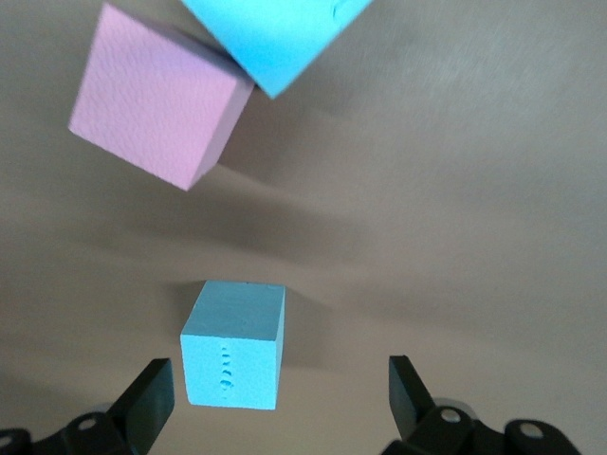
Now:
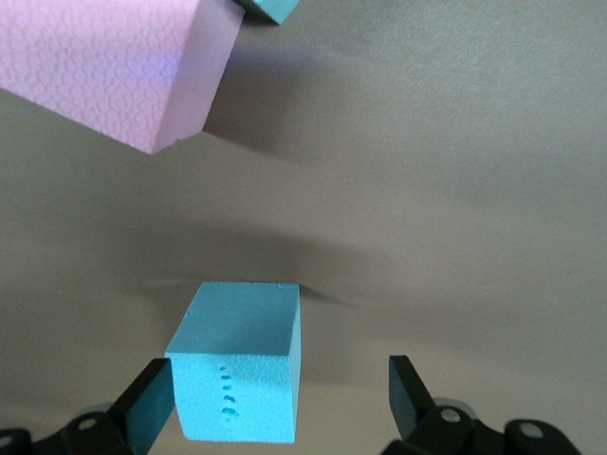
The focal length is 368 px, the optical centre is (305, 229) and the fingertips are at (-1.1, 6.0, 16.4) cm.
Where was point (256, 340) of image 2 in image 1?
[250, 328]
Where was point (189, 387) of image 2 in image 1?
[196, 362]
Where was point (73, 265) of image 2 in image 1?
[102, 265]
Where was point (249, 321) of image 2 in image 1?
[245, 313]
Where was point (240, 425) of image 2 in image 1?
[233, 394]
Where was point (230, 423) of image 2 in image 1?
[226, 392]
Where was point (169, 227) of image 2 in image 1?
[183, 236]
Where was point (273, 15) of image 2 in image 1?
[270, 94]
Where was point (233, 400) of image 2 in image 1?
[230, 374]
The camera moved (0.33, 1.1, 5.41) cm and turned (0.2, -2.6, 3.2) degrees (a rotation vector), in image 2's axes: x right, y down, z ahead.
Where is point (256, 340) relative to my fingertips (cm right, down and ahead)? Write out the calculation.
Same point in image 1: (250, 328)
Lens distortion: small
Without the rotation = (250, 328) rotated by (-0.2, 2.6, -3.2) degrees = (273, 331)
Parallax in x = 273 - 256 = 17 px
Pixels from centre = 273 - 305 = -32 px
Depth = (focal length · move right - pixels from centre · move ahead) / parallax = (368 · 0.33 - (-32) · 5.41) / 17 = (121.44 - (-173.12)) / 17 = 294.56 / 17 = 17.3 cm
Right of the camera = (x - centre x) · depth / focal length = (256 - 305) · 17.3 / 368 = -2.3 cm
Down from the camera = (y - centre y) · depth / focal length = (340 - 229) · 17.3 / 368 = 5.2 cm
Offset = (right, down, depth) - fingertips = (-2.3, 5.2, 17.3) - (-1.1, 6.0, 16.4) = (-1.2, -0.8, 0.9) cm
Between the fingers? maybe
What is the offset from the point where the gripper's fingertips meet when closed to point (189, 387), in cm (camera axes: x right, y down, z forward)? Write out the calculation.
Same point in image 1: (196, 362)
Lens distortion: small
Without the rotation = (196, 362) rotated by (-0.2, 2.6, -3.2) degrees = (221, 367)
Parallax in x = 221 - 189 = 32 px
Pixels from centre = 221 - 305 = -84 px
Depth = (focal length · move right - pixels from centre · move ahead) / parallax = (368 · 0.33 - (-84) · 5.41) / 32 = (121.44 - (-454.44)) / 32 = 575.88 / 32 = 18.0 cm
Right of the camera = (x - centre x) · depth / focal length = (189 - 305) · 18.0 / 368 = -5.7 cm
Down from the camera = (y - centre y) · depth / focal length = (387 - 229) · 18.0 / 368 = 7.7 cm
Offset = (right, down, depth) - fingertips = (-5.7, 7.7, 18.0) - (-1.1, 6.0, 16.4) = (-4.6, 1.7, 1.6) cm
Between the fingers? no
